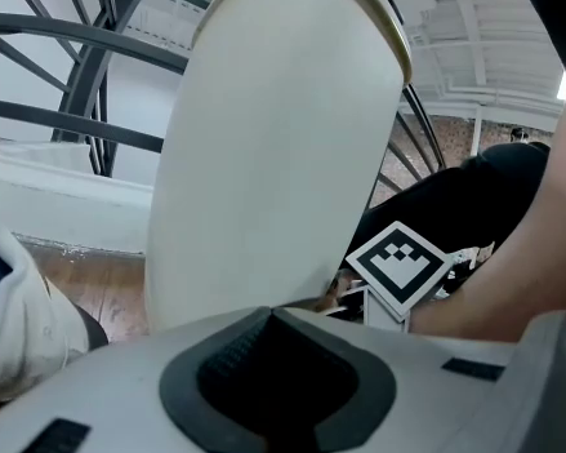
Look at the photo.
[request] Need the farther of pixel x=312, y=328 and pixel x=418, y=265 from the camera.
[reply] Pixel x=418, y=265
[request] Could you check which is nearer to the camera, pixel x=379, y=251 or pixel x=432, y=281?
[reply] Pixel x=432, y=281
[request] Of pixel x=422, y=263 and pixel x=435, y=107, which sits deeper in the scene?
[reply] Pixel x=435, y=107
[request] Find out if pixel x=423, y=301 is farther than 20 cm from the camera
[reply] No
[request] How much distance lies between pixel x=418, y=265 and pixel x=435, y=107, point to point?
[reply] 539.6 cm
